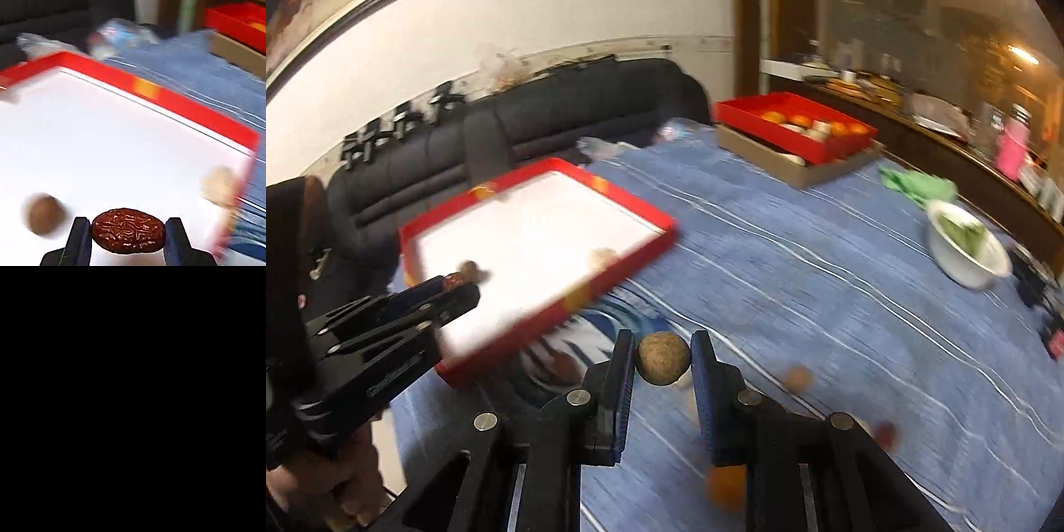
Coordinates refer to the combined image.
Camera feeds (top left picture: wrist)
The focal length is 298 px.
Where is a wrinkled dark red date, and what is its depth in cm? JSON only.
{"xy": [128, 229], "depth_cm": 11.8}
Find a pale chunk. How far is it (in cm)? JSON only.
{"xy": [218, 186], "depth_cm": 22.5}
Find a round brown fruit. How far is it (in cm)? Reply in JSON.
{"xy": [45, 215], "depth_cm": 17.7}
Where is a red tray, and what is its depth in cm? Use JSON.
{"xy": [72, 141], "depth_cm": 26.6}
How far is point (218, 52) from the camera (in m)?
0.503
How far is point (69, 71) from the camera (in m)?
0.369
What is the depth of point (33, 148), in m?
0.251
